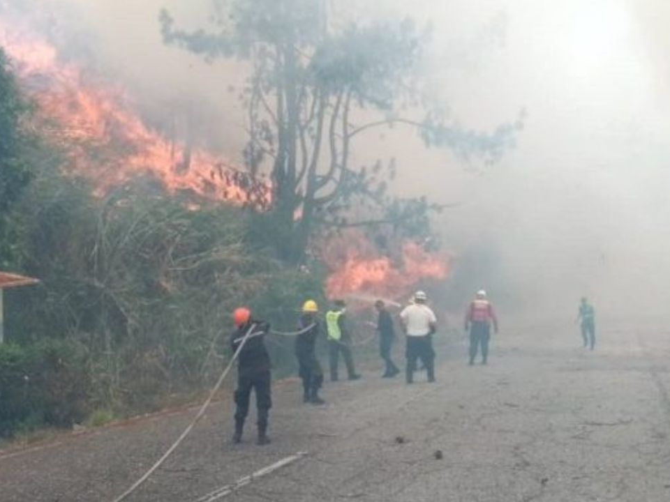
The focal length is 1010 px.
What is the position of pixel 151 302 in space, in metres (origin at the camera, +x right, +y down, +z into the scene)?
(-3.28, 0.92, 17.91)

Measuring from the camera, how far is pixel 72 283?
17.3 metres

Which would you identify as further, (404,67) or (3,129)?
(404,67)

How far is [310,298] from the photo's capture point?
2245 cm

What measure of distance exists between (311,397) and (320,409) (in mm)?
948

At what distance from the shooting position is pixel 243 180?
81.6 feet

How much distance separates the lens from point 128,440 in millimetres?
11869

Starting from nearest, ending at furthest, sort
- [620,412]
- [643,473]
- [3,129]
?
[643,473]
[620,412]
[3,129]

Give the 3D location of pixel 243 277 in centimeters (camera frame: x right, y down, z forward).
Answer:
(-181, 54, 2003)

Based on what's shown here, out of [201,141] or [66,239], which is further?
[201,141]

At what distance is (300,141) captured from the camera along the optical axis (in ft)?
84.1

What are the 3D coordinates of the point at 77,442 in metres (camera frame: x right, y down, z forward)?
(-3.07, 2.29, 11.99)

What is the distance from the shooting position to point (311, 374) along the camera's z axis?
15.2 m

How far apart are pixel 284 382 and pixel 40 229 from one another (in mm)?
5464

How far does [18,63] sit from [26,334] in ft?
36.4

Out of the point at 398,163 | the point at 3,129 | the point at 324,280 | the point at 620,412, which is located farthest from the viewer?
the point at 398,163

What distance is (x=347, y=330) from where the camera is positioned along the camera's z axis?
75.6ft

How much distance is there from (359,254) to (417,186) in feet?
25.3

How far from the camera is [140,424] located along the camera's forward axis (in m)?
13.5

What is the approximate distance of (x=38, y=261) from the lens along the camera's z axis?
17421 mm

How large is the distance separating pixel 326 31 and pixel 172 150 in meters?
5.06

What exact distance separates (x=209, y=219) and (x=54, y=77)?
337 inches

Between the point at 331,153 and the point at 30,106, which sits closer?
the point at 30,106
